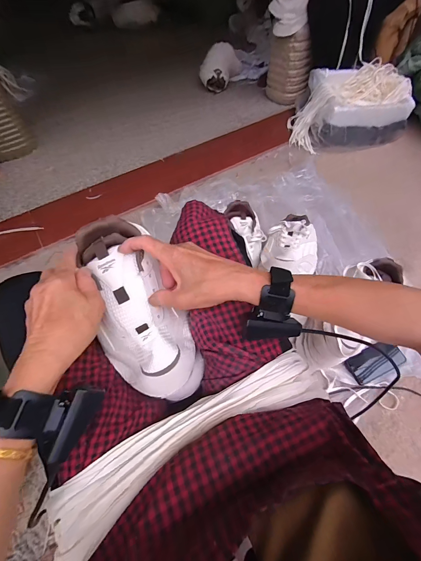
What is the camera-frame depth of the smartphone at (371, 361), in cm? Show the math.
Opposite edges: (354, 379), (399, 348)
True span across the view ≈ 14.4 cm
Span in pixels = √((399 - 354)² + (379 - 348)²) = 55 px
Focal length ≈ 280 px
Depth = focal length · true span / span in pixels = 280 · 14.4 / 55 = 73.3 cm
